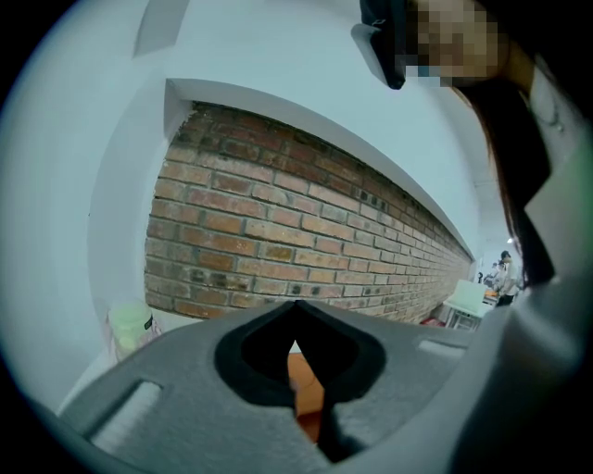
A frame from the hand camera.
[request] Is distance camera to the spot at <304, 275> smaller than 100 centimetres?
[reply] Yes
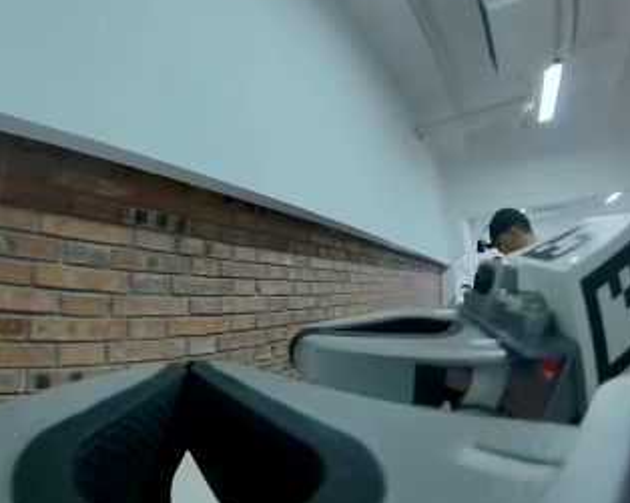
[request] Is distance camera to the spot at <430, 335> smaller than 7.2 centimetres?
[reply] No
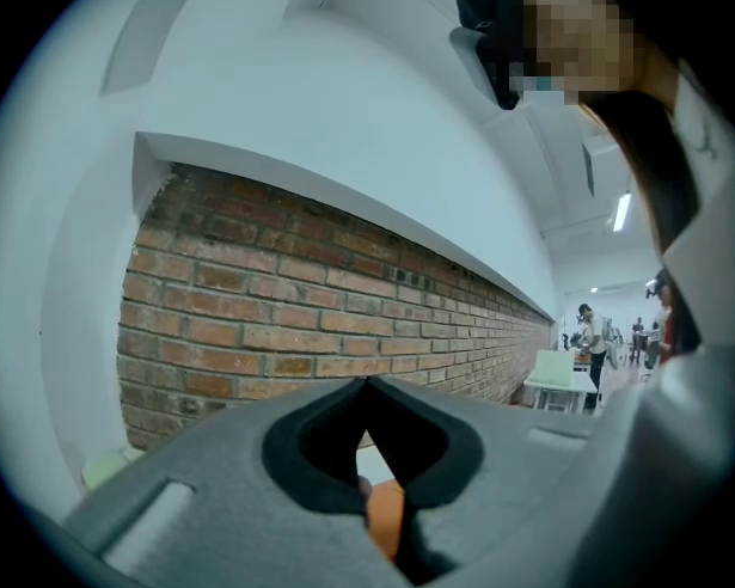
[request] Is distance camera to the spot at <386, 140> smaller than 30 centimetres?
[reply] No
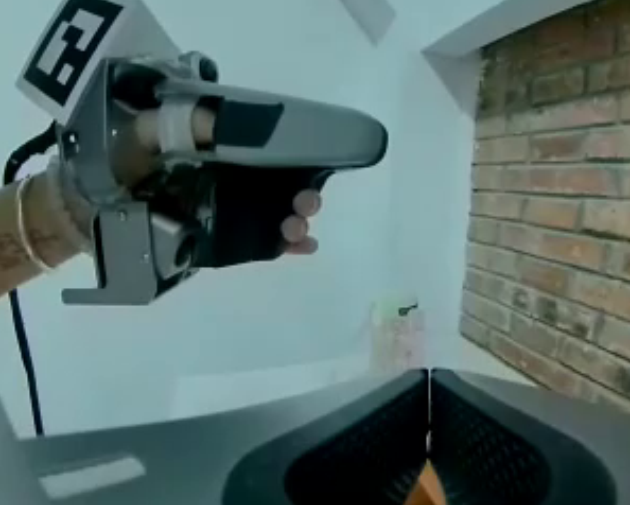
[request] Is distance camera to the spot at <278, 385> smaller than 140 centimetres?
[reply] Yes
